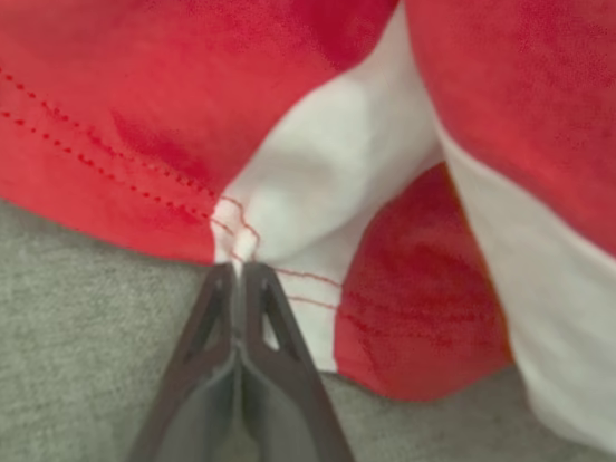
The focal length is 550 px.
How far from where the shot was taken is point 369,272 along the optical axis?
10.4 centimetres

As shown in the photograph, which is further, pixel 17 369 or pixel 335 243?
pixel 335 243

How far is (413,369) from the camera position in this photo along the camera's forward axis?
10.1 cm

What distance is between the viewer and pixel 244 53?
9.2 centimetres

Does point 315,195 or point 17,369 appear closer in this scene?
point 17,369

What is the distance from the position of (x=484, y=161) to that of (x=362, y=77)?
0.086ft

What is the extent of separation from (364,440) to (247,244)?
0.128 feet

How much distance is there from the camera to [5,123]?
8.5cm

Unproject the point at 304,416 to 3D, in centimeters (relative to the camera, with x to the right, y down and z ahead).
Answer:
(-0.1, 2.3, 6.8)

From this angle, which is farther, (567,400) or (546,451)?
(546,451)

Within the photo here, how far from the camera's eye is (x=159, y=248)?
0.311 feet

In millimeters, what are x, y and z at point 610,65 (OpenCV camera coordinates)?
(35, -20, 68)

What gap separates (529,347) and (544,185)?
22mm

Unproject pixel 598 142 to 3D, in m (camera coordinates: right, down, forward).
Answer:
(0.035, -0.011, 0.070)

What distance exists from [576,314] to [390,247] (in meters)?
0.037

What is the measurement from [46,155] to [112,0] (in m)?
0.028

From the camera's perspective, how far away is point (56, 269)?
0.085 metres

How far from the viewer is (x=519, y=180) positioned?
0.241ft

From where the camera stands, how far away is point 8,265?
0.270ft

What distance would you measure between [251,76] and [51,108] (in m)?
0.035

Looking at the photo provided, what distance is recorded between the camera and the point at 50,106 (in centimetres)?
8.8
